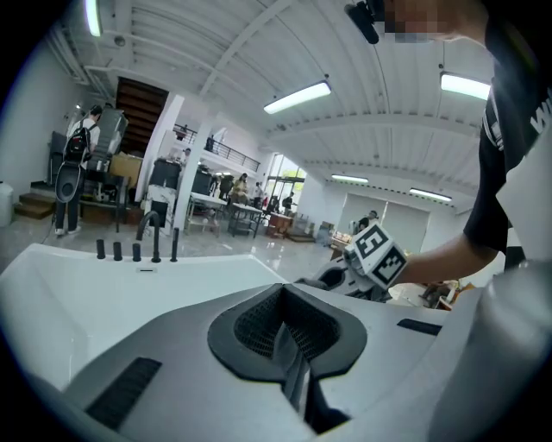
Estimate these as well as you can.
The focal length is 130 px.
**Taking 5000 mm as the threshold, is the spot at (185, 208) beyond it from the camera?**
no

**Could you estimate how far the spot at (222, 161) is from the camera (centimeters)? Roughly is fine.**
604 cm

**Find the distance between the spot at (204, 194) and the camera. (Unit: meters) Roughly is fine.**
2.76 m

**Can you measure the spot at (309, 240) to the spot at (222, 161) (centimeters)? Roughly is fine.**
569 cm

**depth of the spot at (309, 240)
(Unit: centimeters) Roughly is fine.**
510 cm

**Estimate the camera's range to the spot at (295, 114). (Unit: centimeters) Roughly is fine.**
219 cm

